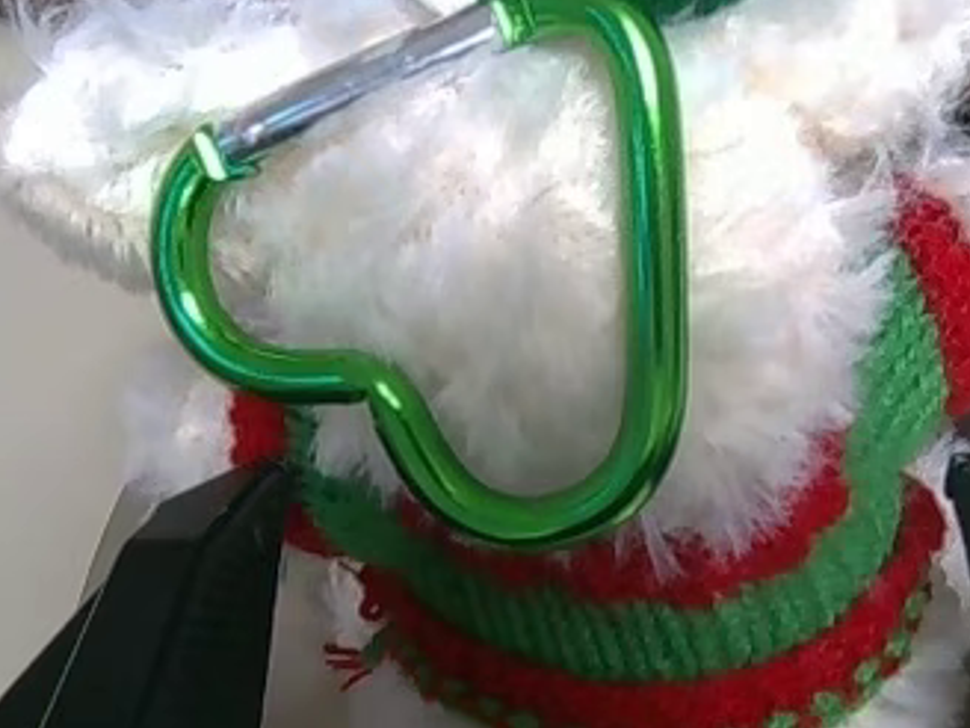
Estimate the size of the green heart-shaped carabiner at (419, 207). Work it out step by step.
Actual size ≈ 3.7 cm
Edges: (419, 31), (419, 498)
Apparent size = 498 - 31 = 467 px
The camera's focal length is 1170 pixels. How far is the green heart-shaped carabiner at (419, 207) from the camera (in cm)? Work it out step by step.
Depth = focal length · actual size / apparent size = 1170 · 3.7 / 467 = 9.3 cm
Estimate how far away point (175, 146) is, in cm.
9.8
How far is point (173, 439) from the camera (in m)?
0.137
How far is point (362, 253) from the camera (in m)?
0.094
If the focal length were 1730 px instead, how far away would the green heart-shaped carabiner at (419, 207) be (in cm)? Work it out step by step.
Depth = focal length · actual size / apparent size = 1730 · 3.7 / 467 = 13.7 cm
